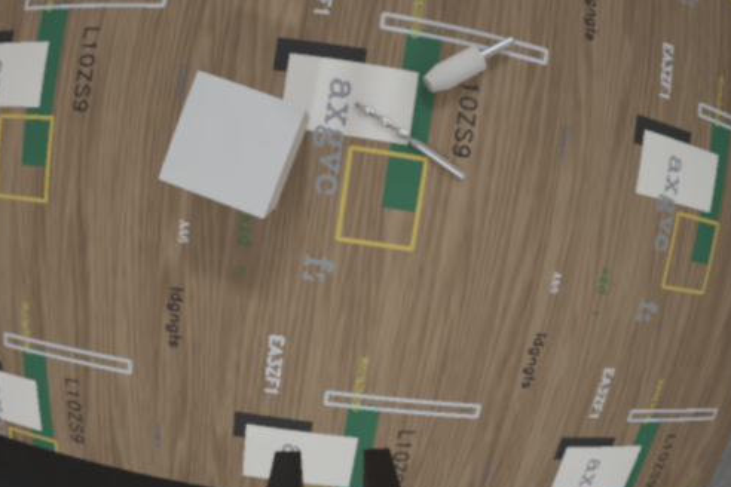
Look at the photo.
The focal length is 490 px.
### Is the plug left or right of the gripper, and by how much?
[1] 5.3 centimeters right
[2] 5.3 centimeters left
[1]

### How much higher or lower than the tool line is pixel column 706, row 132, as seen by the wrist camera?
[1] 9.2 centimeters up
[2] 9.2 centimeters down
[1]

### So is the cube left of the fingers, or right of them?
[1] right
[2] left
[2]

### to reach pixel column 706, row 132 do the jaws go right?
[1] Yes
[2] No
[1]

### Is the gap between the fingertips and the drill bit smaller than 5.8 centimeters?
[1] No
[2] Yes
[1]

